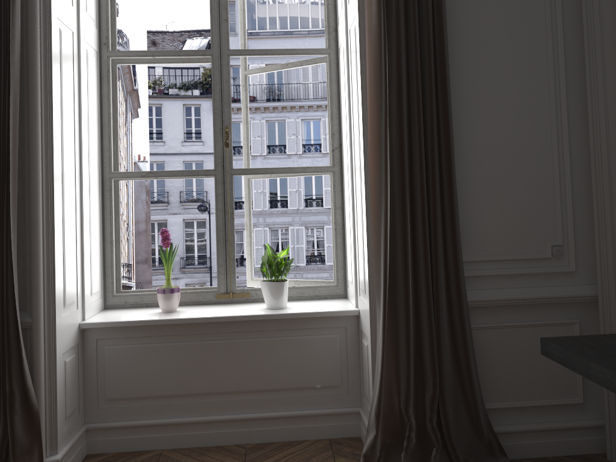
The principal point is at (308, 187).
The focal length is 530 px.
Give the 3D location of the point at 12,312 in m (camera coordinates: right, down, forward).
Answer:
(-1.32, 0.56, 2.37)

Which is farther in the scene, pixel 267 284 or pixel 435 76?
pixel 267 284

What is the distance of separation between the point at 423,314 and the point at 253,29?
4.61 meters

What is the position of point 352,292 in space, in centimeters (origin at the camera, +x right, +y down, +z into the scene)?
(26, 59, 303)

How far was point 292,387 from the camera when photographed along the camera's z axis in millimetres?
2889

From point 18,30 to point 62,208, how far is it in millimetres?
844

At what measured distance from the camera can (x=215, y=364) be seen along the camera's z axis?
9.40ft

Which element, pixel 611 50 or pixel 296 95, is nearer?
pixel 611 50

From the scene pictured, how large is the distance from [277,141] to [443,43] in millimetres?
3751

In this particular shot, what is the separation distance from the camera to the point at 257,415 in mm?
2853

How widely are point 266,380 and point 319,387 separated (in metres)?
0.29

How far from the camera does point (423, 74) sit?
257 cm

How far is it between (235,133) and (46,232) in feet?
12.3

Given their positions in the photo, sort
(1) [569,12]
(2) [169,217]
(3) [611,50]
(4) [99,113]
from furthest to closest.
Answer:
(2) [169,217]
(4) [99,113]
(1) [569,12]
(3) [611,50]

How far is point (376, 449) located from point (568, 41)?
2203 millimetres

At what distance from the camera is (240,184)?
6104 mm

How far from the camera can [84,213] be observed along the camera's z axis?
9.41 ft

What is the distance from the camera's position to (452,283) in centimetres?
251

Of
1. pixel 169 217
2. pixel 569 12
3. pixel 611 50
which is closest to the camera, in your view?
pixel 611 50

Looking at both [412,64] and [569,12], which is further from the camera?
[569,12]

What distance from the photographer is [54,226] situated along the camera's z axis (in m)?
2.50

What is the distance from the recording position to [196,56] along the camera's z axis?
10.6 feet

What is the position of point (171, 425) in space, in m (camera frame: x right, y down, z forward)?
(-0.72, 1.26, 2.82)
